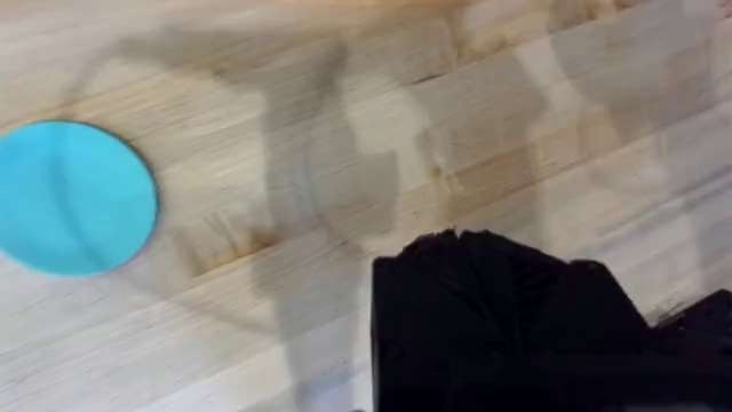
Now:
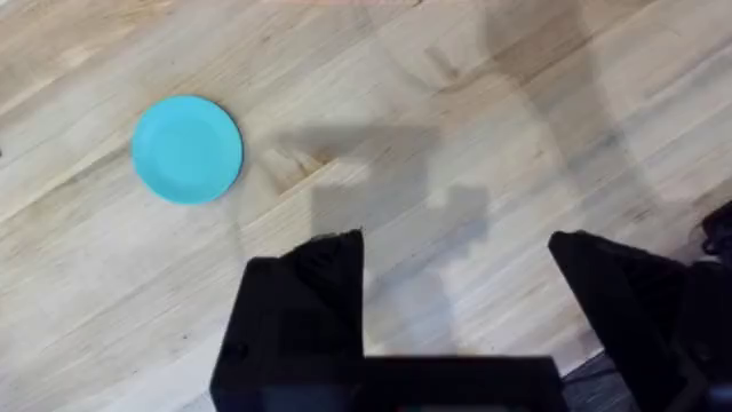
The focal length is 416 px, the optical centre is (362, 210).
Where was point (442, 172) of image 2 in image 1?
hidden
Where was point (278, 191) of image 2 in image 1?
[196, 271]
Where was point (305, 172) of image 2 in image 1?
[237, 253]
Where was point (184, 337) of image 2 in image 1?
out of view
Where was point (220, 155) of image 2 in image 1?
[121, 214]
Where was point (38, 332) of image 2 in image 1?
out of view
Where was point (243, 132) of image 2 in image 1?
[162, 188]
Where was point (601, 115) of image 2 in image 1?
[558, 243]
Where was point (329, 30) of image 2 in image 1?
[308, 84]
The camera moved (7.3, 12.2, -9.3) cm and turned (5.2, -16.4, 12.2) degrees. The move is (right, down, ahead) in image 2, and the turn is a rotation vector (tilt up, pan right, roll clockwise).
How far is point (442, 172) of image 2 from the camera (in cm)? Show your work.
In image 1: hidden, so can't triangulate
Depth by eye ≈ 46.5 cm
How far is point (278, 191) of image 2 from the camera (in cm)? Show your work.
In image 1: (196, 271)
Lens distortion: small
Corrected for the turn = (196, 271) rotated by (-5.2, 16.4, -12.2) degrees = (340, 325)
Shift in y = 325 - 191 = 134 px
Pixels from centre = 325 - 210 = 115 px
Depth = (focal length * move down - pixels from centre * move ahead) / shift = (416 * 12.2 - 115 * (-9.3)) / 134 = (5075.2 - (-1069.5)) / 134 = 6144.7 / 134 = 45.9 cm
